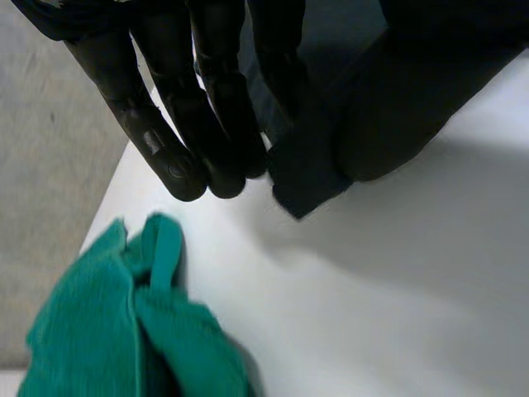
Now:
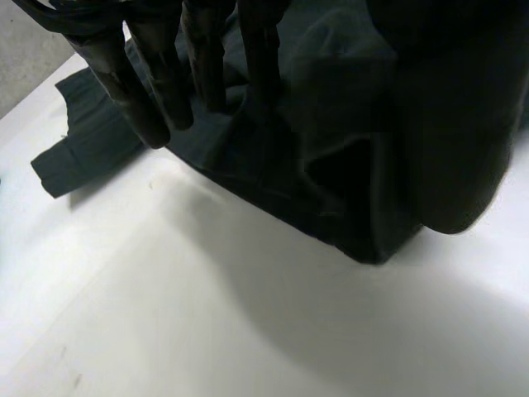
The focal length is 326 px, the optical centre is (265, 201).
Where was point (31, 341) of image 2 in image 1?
out of view
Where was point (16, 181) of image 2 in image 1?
[206, 218]
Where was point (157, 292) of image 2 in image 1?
out of view
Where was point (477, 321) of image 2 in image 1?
out of view
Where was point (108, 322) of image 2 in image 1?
out of view
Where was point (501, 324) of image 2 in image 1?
out of view
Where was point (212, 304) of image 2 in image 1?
out of view
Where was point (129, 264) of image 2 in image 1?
out of view
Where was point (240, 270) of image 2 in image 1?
out of view
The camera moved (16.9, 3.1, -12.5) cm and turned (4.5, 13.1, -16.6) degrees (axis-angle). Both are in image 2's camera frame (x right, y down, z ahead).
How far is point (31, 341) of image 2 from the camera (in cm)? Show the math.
Same point in image 1: out of view, so can't triangulate
Estimated depth ≈ 19.3 cm
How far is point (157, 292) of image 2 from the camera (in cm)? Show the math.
Same point in image 1: out of view, so can't triangulate
Estimated depth ≈ 17.2 cm
